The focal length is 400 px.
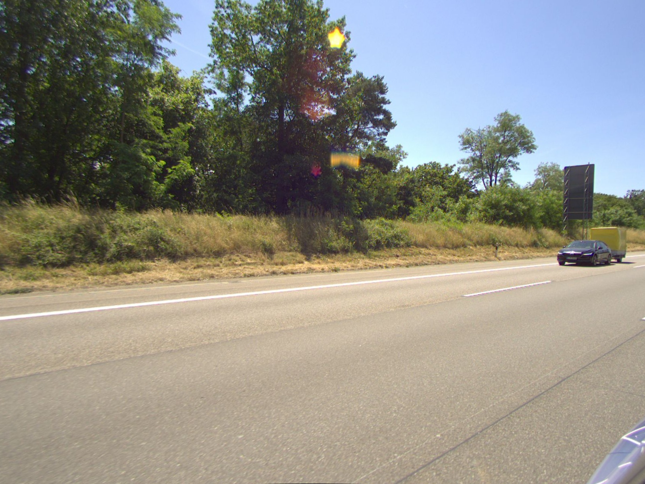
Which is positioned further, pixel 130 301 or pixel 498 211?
pixel 498 211

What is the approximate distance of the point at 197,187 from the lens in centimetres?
2892

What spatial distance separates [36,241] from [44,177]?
920 centimetres

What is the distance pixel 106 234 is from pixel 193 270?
3.17 meters

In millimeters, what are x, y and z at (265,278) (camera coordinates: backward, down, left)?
(-14022, 1240, 2011)

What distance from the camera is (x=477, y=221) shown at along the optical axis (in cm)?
3353

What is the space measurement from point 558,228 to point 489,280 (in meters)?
37.3

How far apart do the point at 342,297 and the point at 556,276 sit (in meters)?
9.80

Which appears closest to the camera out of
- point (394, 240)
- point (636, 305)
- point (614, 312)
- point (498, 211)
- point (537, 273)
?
point (614, 312)

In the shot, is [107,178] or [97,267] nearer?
[97,267]

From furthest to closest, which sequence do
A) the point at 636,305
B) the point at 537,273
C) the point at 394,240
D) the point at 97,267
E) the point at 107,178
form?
the point at 394,240 > the point at 107,178 > the point at 537,273 > the point at 97,267 > the point at 636,305

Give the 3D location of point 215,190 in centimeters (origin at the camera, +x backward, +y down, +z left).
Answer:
(-2592, -324, 697)

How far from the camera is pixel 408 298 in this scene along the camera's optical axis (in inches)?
379

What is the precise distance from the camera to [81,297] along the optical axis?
379 inches

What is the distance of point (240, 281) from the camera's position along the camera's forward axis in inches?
508

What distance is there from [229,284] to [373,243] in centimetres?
1160

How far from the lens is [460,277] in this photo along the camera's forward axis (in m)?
14.7

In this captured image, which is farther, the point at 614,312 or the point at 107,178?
the point at 107,178

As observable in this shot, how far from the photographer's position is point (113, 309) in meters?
7.92

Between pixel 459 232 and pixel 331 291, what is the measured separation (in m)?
20.8

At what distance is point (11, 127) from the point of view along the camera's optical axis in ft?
57.6

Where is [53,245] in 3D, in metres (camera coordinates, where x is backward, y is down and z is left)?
(-12.63, 0.12, 8.64)

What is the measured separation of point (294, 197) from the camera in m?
28.2
